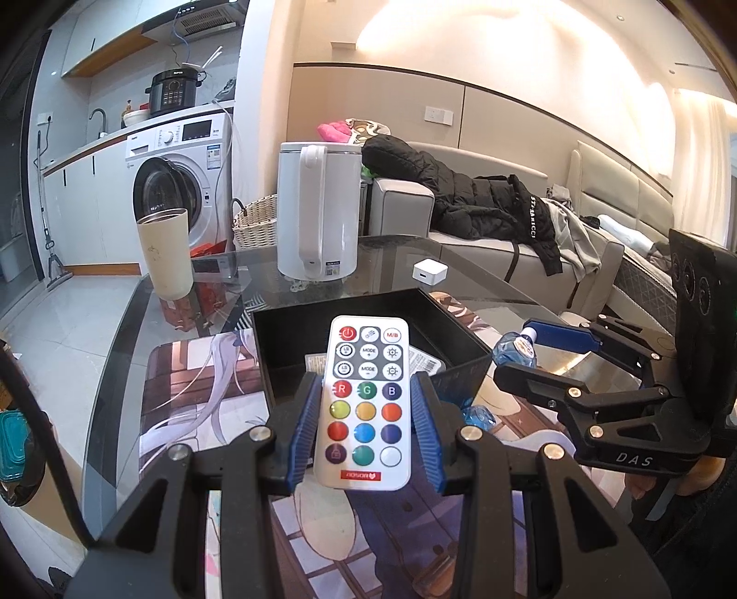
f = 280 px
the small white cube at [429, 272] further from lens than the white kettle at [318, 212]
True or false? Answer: True.
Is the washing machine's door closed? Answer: No, the washing machine's door is open.
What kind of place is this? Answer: It is a home living area with a kitchen beside it.
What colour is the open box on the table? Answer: Black
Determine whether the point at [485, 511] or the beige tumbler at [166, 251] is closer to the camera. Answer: The point at [485, 511].
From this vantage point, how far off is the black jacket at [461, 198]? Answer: 115.7 centimetres.
